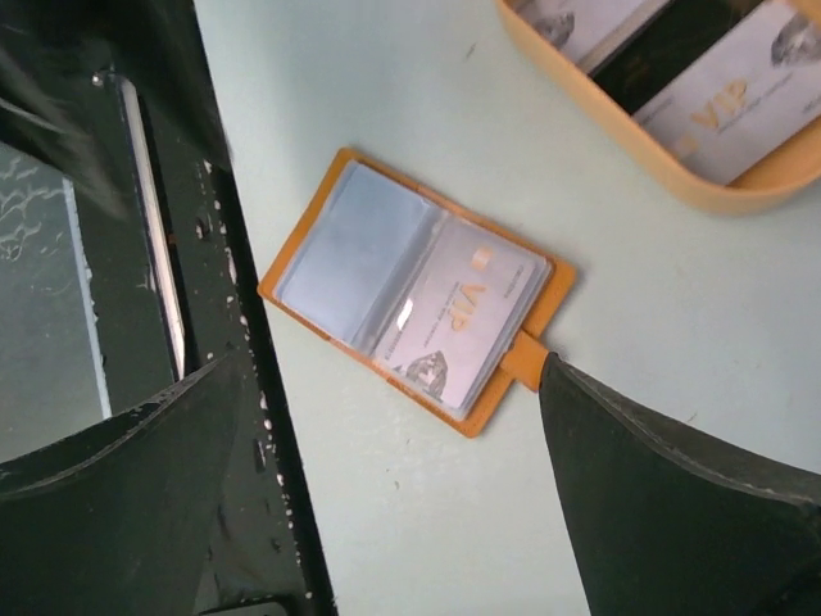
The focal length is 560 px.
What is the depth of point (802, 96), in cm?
24.4
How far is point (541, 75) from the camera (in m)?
0.300
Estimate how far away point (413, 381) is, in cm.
29.7
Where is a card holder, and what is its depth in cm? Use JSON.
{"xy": [414, 282], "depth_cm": 30.3}
